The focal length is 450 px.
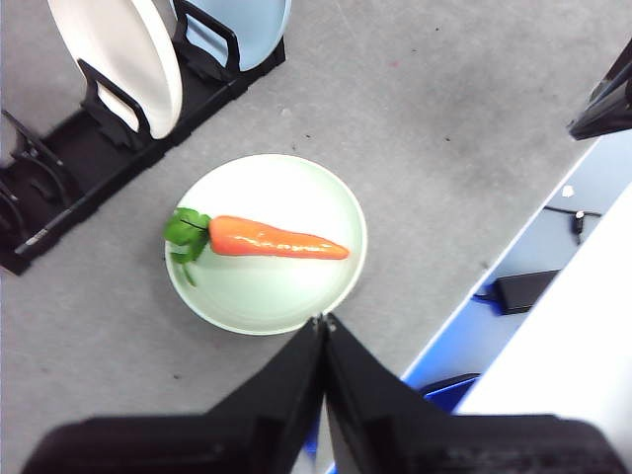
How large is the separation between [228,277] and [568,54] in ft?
1.72

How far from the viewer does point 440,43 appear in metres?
0.60

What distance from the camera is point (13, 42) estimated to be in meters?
0.61

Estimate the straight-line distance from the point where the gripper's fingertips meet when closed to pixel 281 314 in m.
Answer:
0.31

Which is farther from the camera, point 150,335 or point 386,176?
point 386,176

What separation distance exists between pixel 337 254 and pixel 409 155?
16.0 centimetres

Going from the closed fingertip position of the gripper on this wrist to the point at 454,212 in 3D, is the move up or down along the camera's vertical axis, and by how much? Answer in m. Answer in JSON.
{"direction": "up", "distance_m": 0.054}

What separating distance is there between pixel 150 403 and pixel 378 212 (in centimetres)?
29.2

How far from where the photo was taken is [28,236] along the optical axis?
0.46m

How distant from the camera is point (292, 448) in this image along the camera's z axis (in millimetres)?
82

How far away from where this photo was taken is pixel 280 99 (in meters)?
0.56

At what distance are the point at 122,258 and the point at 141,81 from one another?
0.633 ft

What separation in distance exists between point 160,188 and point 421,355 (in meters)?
0.34

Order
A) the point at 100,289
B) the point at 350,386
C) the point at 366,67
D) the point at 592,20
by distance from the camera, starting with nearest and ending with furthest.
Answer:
the point at 350,386
the point at 100,289
the point at 366,67
the point at 592,20

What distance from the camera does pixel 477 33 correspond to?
61.5 cm

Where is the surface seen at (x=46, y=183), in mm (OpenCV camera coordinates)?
(-302, -60, 493)

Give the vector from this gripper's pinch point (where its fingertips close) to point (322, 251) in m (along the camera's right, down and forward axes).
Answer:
(-0.001, -0.013, 0.320)

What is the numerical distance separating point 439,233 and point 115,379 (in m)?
0.35

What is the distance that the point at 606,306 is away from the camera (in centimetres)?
42.7

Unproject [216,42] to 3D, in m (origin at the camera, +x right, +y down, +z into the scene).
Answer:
(-0.131, -0.241, 0.556)

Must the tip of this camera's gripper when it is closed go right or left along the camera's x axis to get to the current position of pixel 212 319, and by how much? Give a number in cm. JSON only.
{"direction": "left", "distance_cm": 10.6}

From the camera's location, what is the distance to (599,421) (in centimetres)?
37.5

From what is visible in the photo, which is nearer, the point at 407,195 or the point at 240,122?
the point at 407,195

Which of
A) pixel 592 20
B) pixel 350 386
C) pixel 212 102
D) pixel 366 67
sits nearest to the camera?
pixel 350 386

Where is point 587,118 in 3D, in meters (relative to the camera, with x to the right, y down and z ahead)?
(0.184, -0.084, 0.315)

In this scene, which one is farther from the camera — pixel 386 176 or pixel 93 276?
pixel 386 176

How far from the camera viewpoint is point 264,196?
494mm
